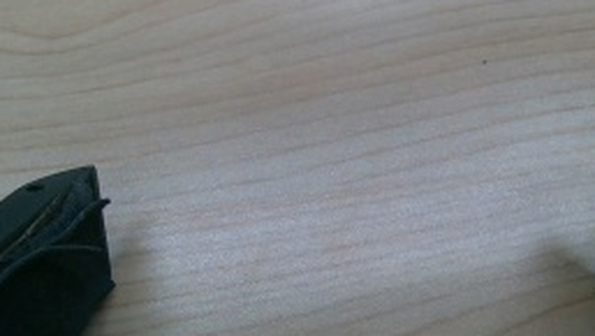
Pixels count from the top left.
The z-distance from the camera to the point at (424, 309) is 9 cm.
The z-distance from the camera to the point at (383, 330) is 9 cm.
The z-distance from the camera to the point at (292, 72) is 12 cm.
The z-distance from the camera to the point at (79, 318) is 8 cm.
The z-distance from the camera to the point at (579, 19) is 12 cm.
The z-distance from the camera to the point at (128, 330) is 9 cm.
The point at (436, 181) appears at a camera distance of 10 cm.
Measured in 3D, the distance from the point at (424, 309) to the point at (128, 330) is 6 cm.
